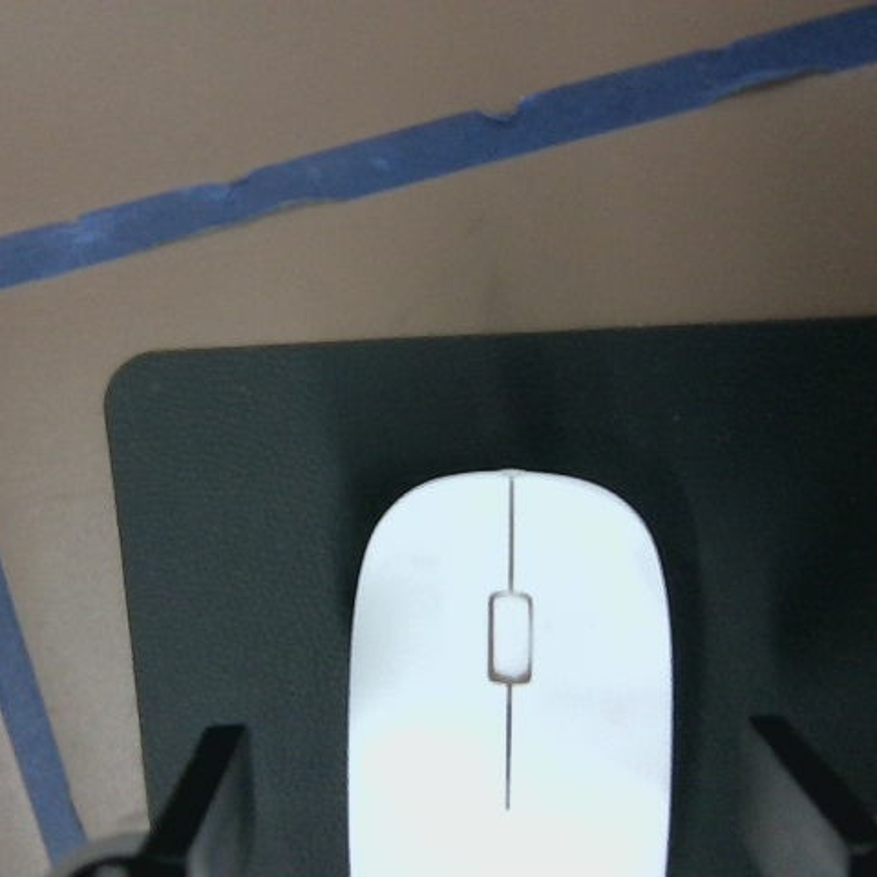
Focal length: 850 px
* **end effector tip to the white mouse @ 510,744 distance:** 1.0 centimetres
